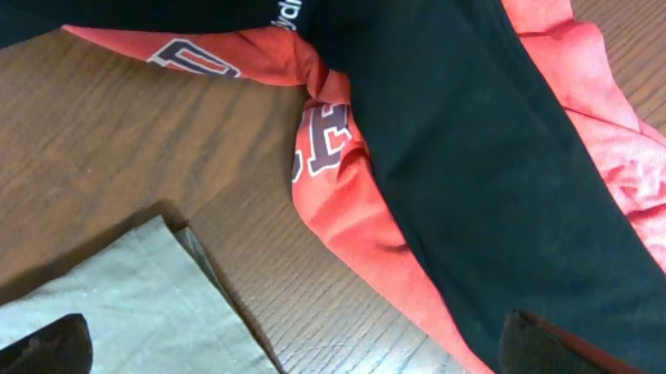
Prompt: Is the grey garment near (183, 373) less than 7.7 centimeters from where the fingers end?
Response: No.

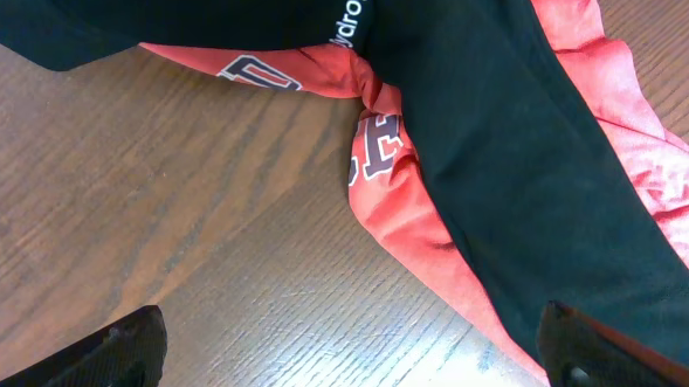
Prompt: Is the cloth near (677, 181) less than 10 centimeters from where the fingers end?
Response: No.

